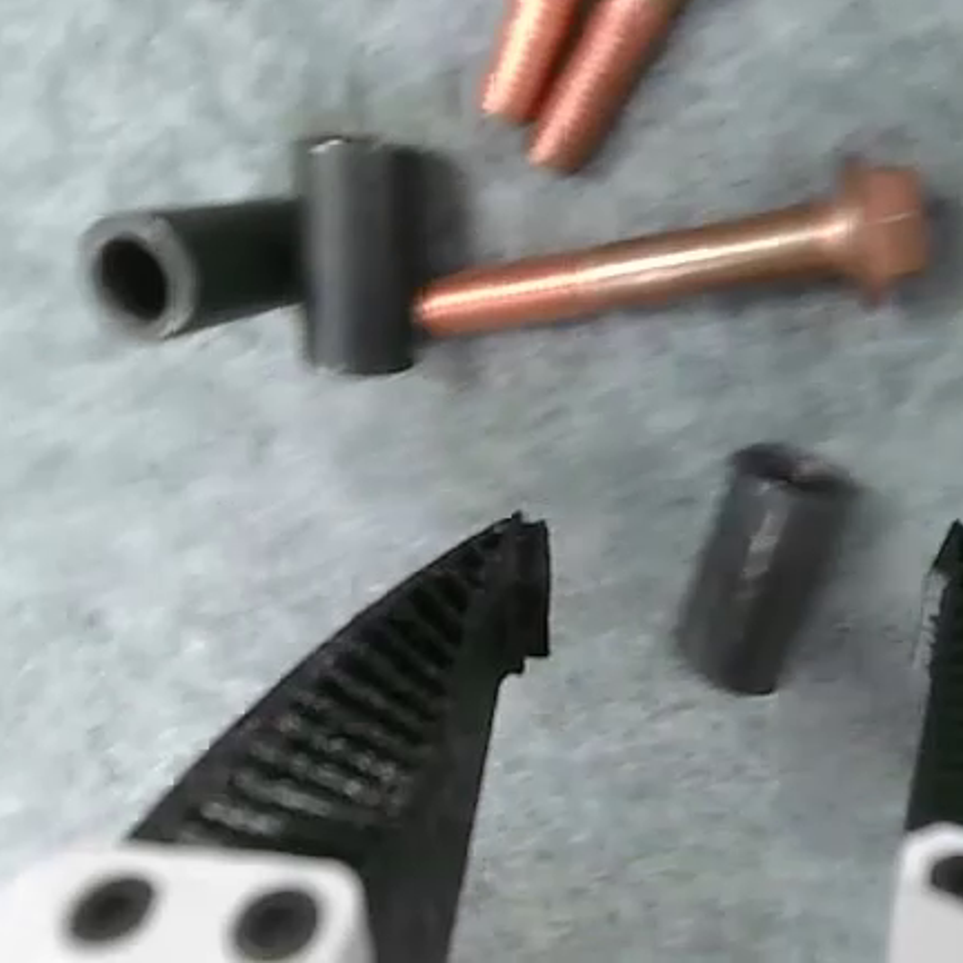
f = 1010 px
Operator: What's the minimum gripper opening that fits around the loose black sleeve? Answer in a sentence.
Robot: A grasp on the loose black sleeve requires a jaw opening of about 0.018 m.
Operator: What's the overall length of the loose black sleeve? Answer in a sentence.
Robot: The length of the loose black sleeve is about 0.036 m.
Operator: Depth estimate for the loose black sleeve, please. Answer in a sentence.
Robot: The distance from the camera to the loose black sleeve comes out to 0.141 m.
